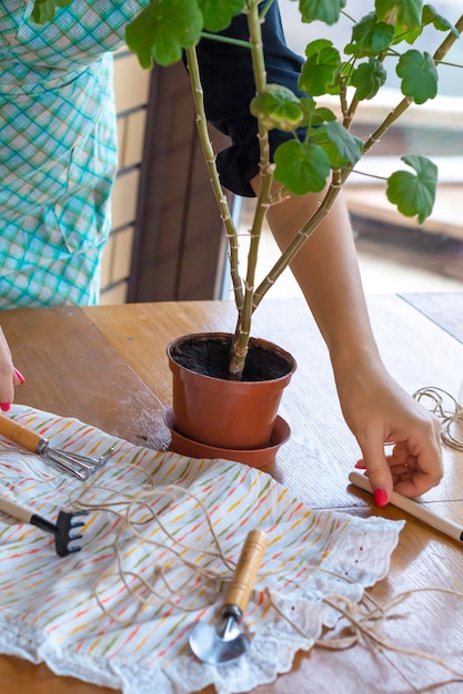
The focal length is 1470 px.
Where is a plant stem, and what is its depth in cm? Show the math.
Location: (214, 173)
Opposite edges: (188, 49), (241, 308)
Apparent size = sqrt((241 - 188)^2 + (308 - 49)^2) = 264 px
Real size: about 30.3 cm
Distance = focal length * real size / apparent size = 1470 * 30.3 / 264 = 168.7 cm
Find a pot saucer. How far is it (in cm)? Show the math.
Location: (228, 452)
Opposite edges: (171, 441), (284, 442)
Apparent size = sqrt((284 - 171)^2 + (442 - 441)^2) = 113 px
Real size: about 13.7 cm
Distance = focal length * real size / apparent size = 1470 * 13.7 / 113 = 178.2 cm
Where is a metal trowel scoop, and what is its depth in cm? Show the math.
Location: (232, 609)
Opposite edges: (210, 664), (261, 530)
Apparent size = sqrt((261 - 210)^2 + (664 - 530)^2) = 143 px
Real size: about 14.4 cm
Distance = focal length * real size / apparent size = 1470 * 14.4 / 143 = 148.0 cm
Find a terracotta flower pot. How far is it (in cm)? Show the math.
Location: (223, 396)
Opposite edges: (170, 368), (275, 414)
Apparent size = sqrt((275 - 170)^2 + (414 - 368)^2) = 115 px
Real size: about 13.8 cm
Distance = focal length * real size / apparent size = 1470 * 13.8 / 115 = 176.4 cm
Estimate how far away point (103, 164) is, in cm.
239.0
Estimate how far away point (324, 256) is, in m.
1.88
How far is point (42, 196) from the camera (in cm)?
229.8
